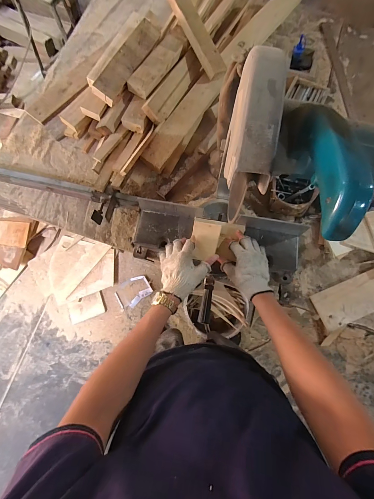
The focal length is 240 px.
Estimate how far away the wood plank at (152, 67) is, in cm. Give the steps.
Edge pixels: (180, 38), (133, 93)
Physical size ≈ 20.9 cm
Apparent size = √((180 − 133)² + (93 − 38)²) = 72 px
Depth = focal length × physical size ÷ apparent size = 240 × 20.9 ÷ 72 = 69.7 cm
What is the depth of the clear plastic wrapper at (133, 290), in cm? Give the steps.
Edge pixels: (117, 301), (150, 284)
Physical size ≈ 22.2 cm
Apparent size = √((150 − 117)² + (301 − 284)²) = 37 px
Depth = focal length × physical size ÷ apparent size = 240 × 22.2 ÷ 37 = 144.0 cm
